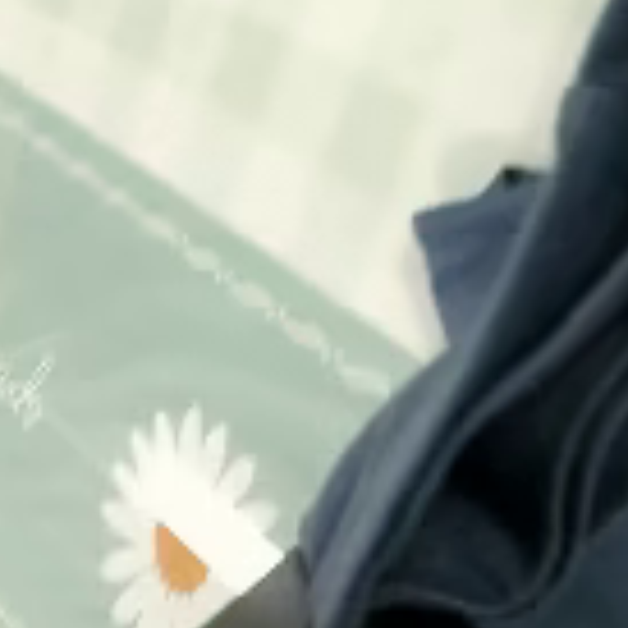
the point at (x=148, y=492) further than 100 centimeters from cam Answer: No
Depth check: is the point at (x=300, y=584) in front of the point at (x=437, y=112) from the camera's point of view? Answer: Yes
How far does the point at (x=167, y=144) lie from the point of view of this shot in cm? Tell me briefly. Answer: The point at (x=167, y=144) lies at roughly 50.0 centimeters from the camera.
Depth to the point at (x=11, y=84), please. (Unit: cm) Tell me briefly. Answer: The estimated depth of the point at (x=11, y=84) from the camera is 60.0 centimeters.
